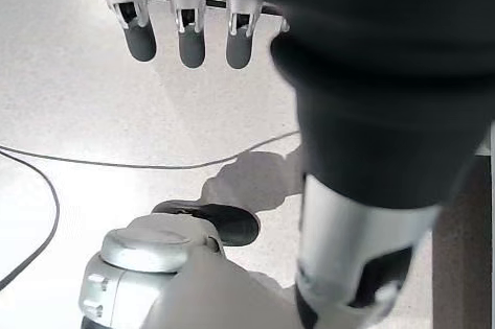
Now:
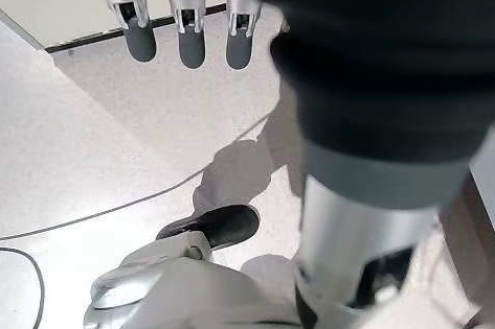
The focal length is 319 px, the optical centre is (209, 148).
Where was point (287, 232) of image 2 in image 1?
[281, 255]
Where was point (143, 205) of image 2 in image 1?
[155, 173]
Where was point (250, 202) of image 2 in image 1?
[257, 212]
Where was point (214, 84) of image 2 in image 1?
[267, 85]
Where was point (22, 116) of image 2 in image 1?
[75, 42]
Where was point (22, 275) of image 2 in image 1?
[17, 189]
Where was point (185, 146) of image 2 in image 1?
[216, 133]
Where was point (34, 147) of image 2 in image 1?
[74, 76]
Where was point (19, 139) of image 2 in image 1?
[64, 62]
